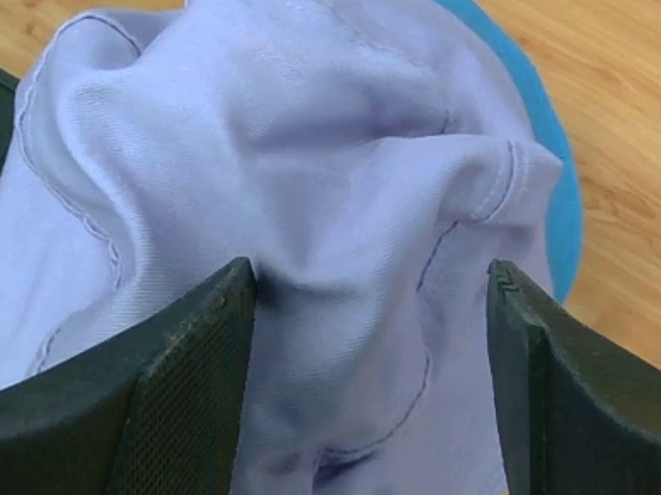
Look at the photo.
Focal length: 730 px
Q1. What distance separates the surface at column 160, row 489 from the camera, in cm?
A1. 9.9 centimeters.

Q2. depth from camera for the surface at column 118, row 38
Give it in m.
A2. 0.179 meters.

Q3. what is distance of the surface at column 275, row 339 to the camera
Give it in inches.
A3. 6.2 inches.

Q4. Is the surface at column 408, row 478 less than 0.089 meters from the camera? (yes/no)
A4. No.

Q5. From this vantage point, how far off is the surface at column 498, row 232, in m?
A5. 0.181 meters.

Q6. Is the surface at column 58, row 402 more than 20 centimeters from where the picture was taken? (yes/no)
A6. No.

